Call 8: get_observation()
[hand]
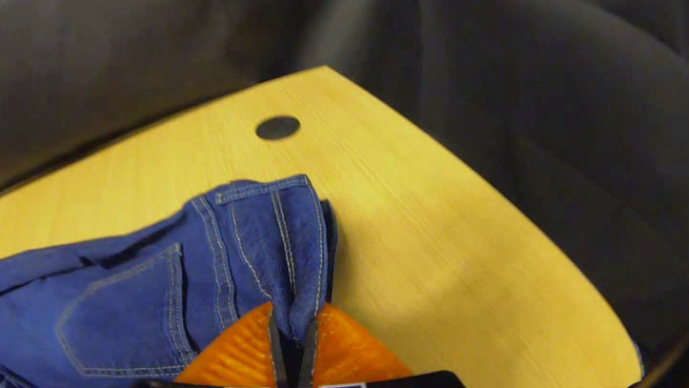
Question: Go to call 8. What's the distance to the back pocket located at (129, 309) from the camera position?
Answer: 16.4 centimetres

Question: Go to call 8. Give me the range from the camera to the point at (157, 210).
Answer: 26.8 centimetres

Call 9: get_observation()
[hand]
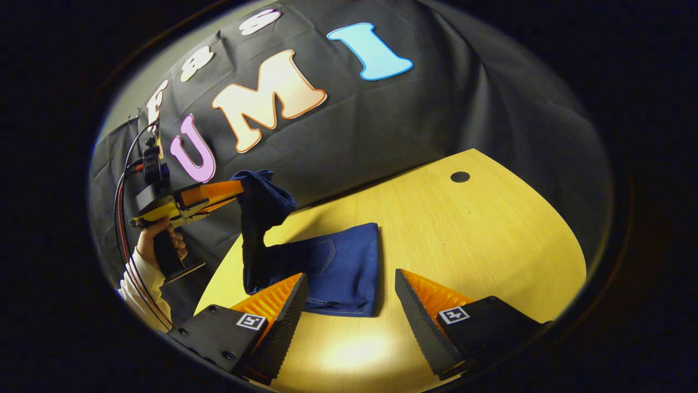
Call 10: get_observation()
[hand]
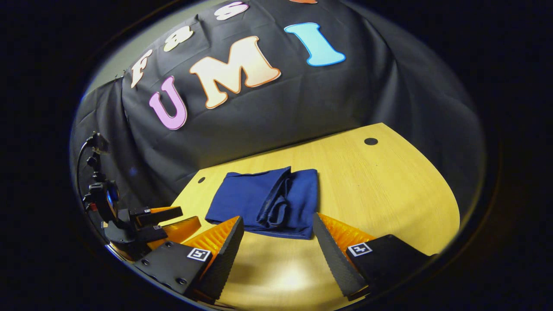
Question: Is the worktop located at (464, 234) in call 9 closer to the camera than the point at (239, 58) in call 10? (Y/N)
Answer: Y

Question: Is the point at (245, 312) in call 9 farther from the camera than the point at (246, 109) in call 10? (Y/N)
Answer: N

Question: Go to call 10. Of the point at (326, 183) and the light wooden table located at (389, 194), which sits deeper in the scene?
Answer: the point at (326, 183)

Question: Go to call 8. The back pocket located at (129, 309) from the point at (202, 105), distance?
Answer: 37.3 centimetres

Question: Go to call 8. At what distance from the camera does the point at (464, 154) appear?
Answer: 68.5 centimetres

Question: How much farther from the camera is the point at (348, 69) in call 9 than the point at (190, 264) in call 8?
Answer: 14.8 centimetres

